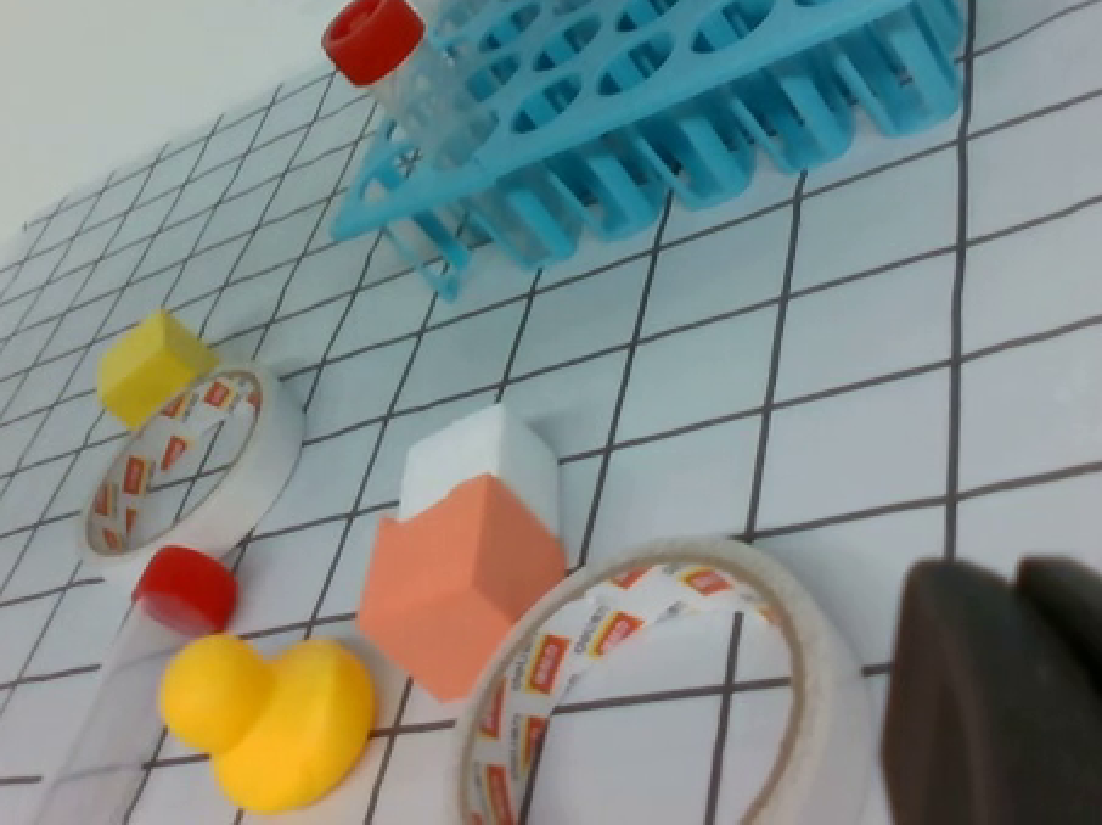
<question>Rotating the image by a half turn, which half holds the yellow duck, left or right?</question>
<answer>right</answer>
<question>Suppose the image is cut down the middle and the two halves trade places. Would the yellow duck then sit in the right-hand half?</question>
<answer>yes</answer>
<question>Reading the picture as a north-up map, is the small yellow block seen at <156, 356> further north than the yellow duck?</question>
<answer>yes</answer>
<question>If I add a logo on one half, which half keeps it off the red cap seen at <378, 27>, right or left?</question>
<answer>right</answer>
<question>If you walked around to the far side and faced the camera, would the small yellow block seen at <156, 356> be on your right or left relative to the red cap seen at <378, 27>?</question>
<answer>right</answer>
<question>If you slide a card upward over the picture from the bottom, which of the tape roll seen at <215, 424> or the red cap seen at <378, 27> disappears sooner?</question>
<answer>the tape roll</answer>
